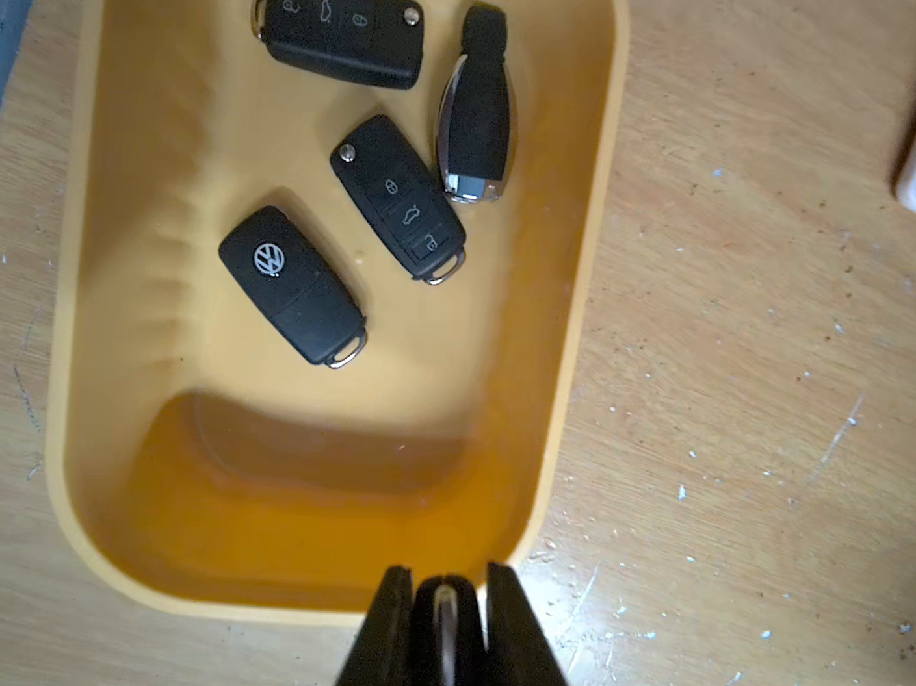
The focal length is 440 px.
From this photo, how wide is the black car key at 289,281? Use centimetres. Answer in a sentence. The physical width of the black car key at 289,281 comes out to 3.4 centimetres.
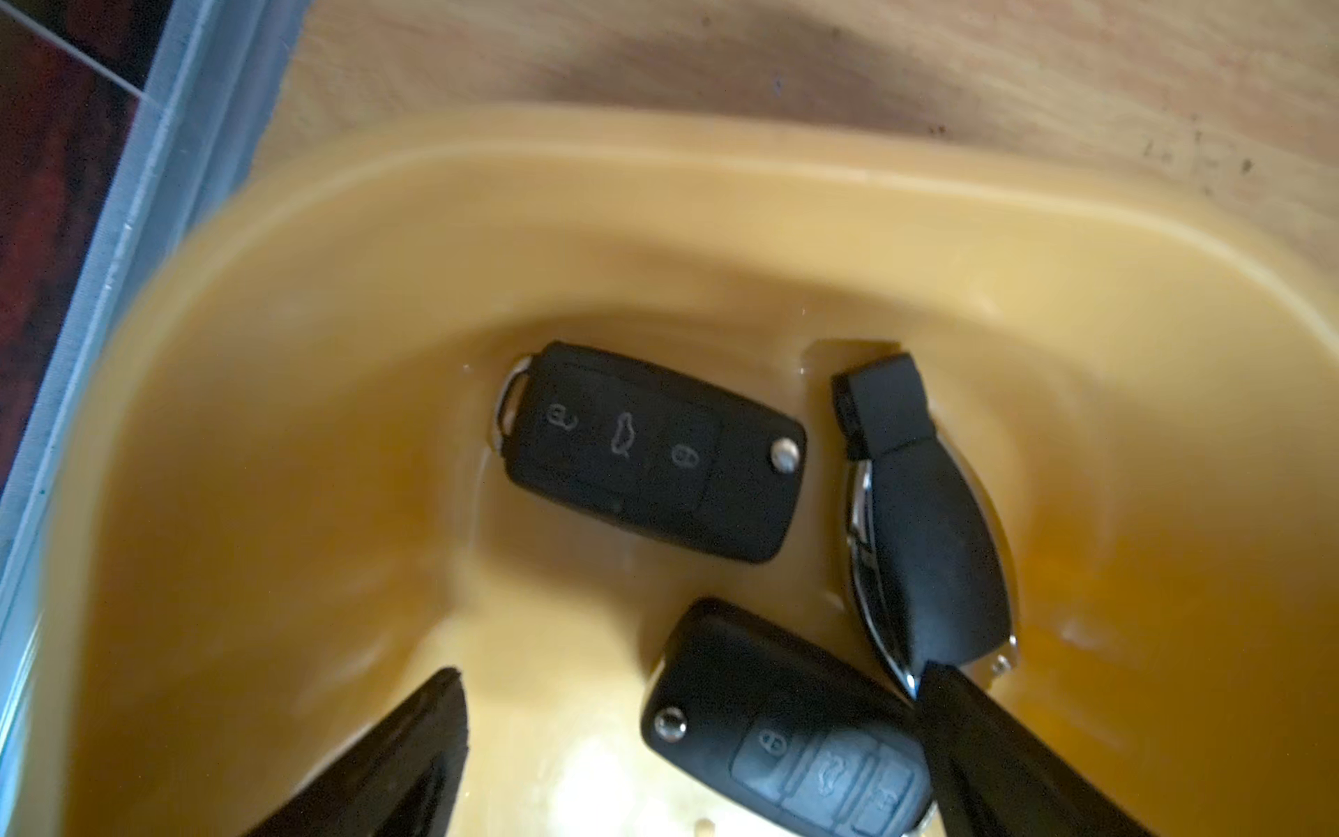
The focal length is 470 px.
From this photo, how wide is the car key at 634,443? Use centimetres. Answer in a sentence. The physical width of the car key at 634,443 comes out to 3.3 centimetres.
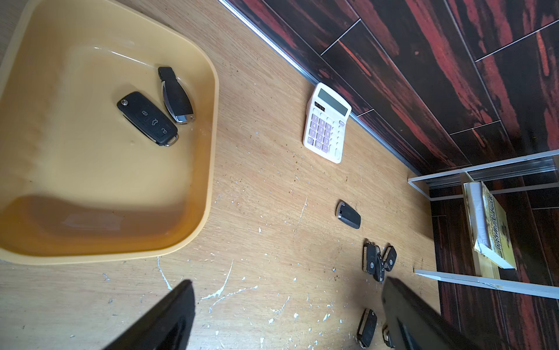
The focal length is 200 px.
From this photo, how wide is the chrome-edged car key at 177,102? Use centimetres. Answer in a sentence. The physical width of the chrome-edged car key at 177,102 comes out to 3.0 centimetres.
